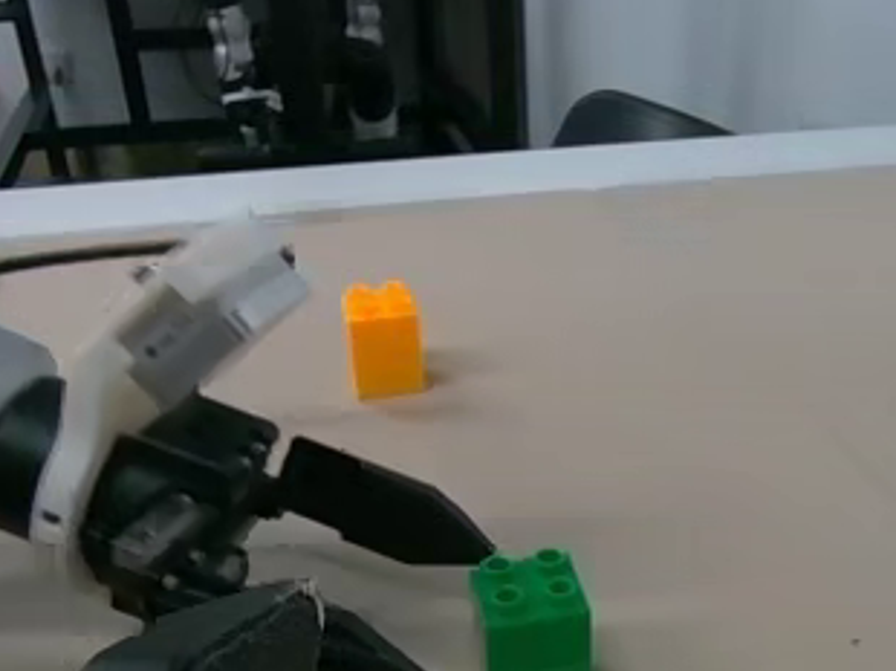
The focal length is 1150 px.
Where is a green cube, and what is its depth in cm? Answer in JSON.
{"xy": [533, 600], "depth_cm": 32.2}
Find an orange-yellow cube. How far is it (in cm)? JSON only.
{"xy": [382, 316], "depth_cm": 49.5}
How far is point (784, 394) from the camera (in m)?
0.52
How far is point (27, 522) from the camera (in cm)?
31.9
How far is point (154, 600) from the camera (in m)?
0.32
